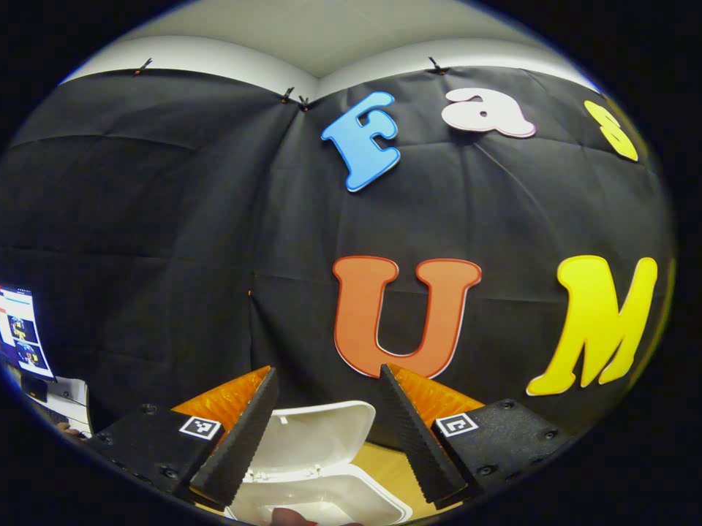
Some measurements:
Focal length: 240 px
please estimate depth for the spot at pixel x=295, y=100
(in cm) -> Approx. 70.4 cm
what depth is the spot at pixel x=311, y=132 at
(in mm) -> Approx. 659 mm
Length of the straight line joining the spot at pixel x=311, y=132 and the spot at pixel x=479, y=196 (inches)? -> Approx. 22.7 in
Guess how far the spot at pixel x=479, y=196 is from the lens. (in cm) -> Approx. 38.7 cm
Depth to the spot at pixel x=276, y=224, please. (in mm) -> Approx. 626 mm
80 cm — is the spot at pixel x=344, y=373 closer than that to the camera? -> Yes
